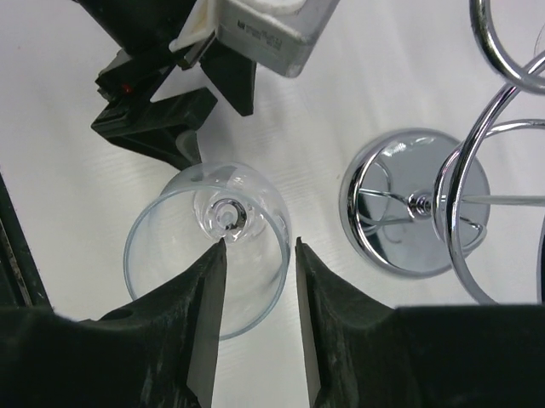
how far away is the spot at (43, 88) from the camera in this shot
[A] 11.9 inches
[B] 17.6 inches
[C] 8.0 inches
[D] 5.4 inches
[A] 11.9 inches
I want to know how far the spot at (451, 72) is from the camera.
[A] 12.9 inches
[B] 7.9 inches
[A] 12.9 inches
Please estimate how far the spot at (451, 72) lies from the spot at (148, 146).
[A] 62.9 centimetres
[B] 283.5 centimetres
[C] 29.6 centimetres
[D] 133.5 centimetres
[C] 29.6 centimetres
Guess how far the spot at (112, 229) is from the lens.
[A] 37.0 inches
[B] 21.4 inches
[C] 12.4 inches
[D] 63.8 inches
[C] 12.4 inches
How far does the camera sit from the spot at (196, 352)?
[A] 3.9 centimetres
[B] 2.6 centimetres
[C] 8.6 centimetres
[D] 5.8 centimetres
[C] 8.6 centimetres
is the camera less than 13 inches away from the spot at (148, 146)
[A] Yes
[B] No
[A] Yes
